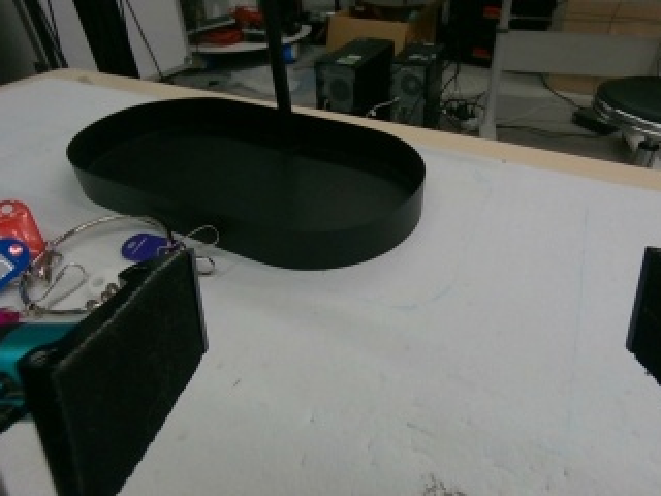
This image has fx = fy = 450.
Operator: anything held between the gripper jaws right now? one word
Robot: Nothing
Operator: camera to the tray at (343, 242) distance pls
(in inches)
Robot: I'd estimate 10.7in.
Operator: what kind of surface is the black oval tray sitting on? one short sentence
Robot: It's on a white tabletop with a light wood-coloured edge.
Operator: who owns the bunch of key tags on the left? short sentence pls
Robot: I can't tell who owns them from the photo.
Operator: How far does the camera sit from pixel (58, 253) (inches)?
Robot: The depth is 12.3in.
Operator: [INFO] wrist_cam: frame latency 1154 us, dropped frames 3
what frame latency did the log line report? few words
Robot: 1154 us
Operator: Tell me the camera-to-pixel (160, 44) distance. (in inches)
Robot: Roughly 94.0in from the viewpoint.
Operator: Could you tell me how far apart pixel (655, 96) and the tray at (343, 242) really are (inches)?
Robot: My estimate is 43.0in.
